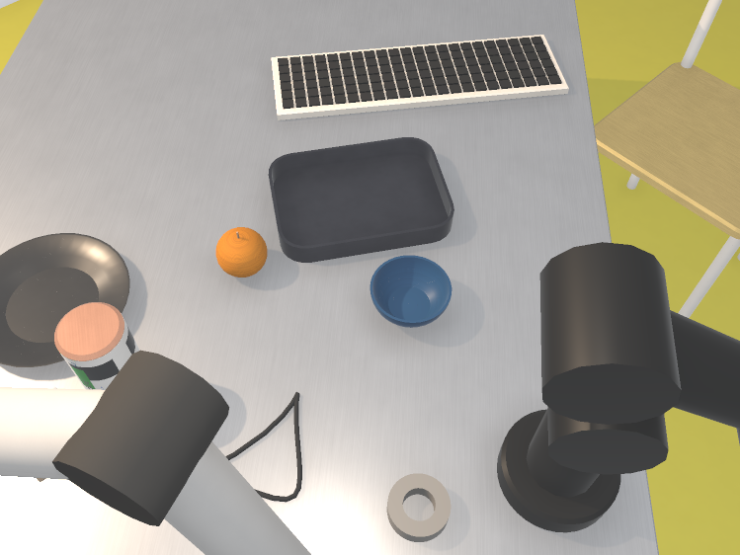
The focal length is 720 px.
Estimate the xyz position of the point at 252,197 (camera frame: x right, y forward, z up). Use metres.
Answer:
(-0.156, 0.948, 0.107)

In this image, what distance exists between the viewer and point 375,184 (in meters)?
0.959

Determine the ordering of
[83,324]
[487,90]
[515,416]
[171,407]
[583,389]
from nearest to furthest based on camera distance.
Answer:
1. [171,407]
2. [583,389]
3. [83,324]
4. [515,416]
5. [487,90]

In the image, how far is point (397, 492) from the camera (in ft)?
2.309

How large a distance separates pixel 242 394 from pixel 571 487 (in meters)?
0.353

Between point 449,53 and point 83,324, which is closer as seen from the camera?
point 83,324

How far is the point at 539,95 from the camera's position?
3.491 feet

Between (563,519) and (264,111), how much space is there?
0.687m

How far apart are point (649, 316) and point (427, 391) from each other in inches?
13.88

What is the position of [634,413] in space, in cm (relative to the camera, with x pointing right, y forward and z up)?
(18.4, 49.8, -9.4)

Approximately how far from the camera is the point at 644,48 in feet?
8.542

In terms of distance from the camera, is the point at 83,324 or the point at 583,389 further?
the point at 83,324

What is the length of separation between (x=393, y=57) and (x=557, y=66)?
0.250 metres

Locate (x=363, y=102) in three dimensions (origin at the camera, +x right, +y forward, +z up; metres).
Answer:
(-0.010, 1.036, 0.255)

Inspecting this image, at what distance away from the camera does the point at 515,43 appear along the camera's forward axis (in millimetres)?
1113

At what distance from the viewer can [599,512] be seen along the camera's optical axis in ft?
2.231

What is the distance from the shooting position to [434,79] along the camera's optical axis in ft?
3.492

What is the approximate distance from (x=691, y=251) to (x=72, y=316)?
6.037 ft

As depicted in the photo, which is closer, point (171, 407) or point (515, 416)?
point (171, 407)

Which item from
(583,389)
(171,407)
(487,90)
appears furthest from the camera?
(487,90)

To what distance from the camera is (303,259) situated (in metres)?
0.880

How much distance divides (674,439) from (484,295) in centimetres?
112.5

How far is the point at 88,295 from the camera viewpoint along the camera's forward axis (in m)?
0.850
